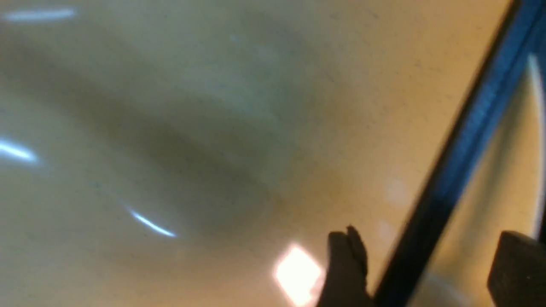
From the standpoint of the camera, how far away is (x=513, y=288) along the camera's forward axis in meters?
0.103

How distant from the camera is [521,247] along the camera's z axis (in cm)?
9.8

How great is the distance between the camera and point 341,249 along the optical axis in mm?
99

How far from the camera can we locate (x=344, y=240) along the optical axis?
10.4 centimetres

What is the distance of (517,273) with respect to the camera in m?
0.100
